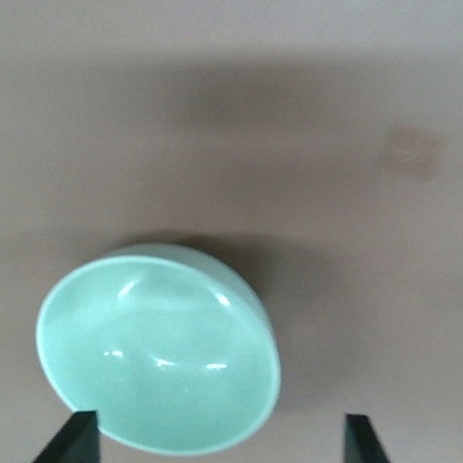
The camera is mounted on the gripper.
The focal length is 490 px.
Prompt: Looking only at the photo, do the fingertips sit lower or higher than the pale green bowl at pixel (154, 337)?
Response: The fingertips are lower in the photo.

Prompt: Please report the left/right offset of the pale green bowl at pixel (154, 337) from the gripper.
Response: Around 4.8 centimeters to the left.

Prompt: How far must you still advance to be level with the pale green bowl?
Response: Looks like 12.4 centimeters.

